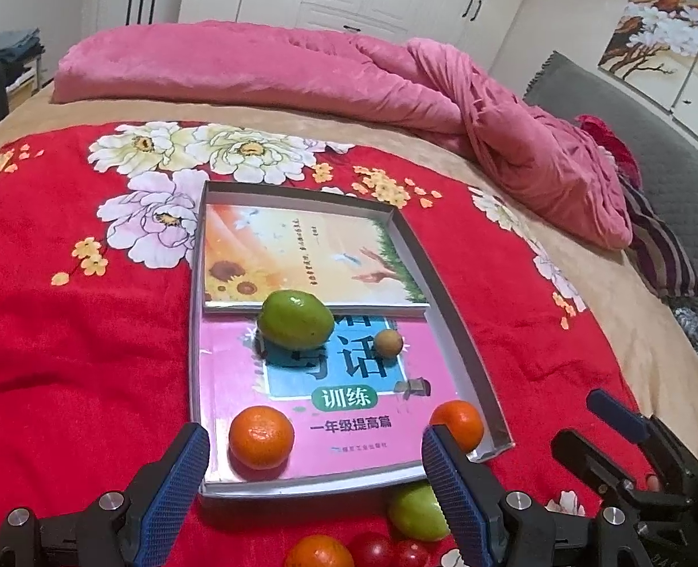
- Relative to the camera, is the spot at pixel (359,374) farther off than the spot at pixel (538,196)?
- no
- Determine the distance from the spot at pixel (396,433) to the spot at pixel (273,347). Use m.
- 0.112 m
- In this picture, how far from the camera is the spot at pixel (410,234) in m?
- 0.392 m
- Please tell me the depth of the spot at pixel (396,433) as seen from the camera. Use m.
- 0.238 m
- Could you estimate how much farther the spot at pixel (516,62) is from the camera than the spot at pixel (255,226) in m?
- 1.930 m
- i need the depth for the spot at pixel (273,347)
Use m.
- 0.257 m
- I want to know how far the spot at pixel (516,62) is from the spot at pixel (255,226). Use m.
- 3.034 m
